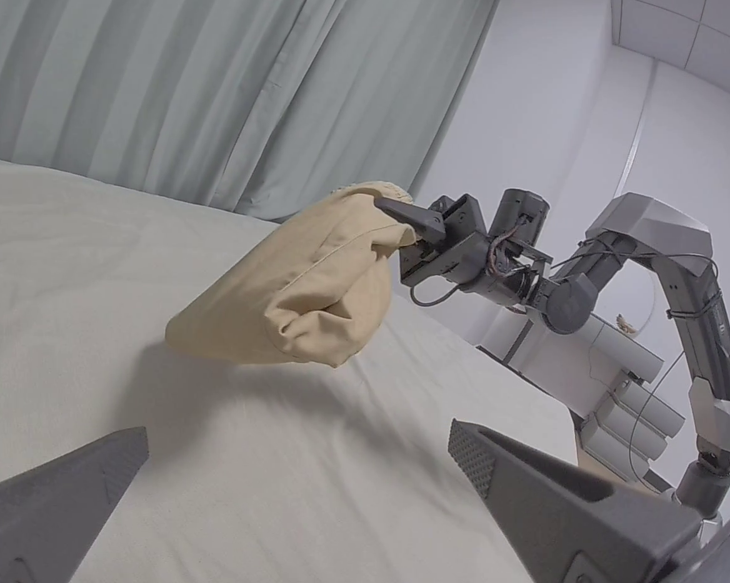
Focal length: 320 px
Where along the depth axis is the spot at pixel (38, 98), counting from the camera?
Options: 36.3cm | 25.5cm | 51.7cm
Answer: 51.7cm
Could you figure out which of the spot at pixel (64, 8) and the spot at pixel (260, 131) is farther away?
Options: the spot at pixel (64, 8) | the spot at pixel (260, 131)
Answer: the spot at pixel (260, 131)
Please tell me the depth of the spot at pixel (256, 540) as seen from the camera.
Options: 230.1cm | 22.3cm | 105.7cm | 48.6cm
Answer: 22.3cm
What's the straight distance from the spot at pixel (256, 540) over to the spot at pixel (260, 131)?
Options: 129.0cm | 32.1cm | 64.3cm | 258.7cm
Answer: 129.0cm
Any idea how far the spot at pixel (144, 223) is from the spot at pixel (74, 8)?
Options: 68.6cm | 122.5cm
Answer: 68.6cm
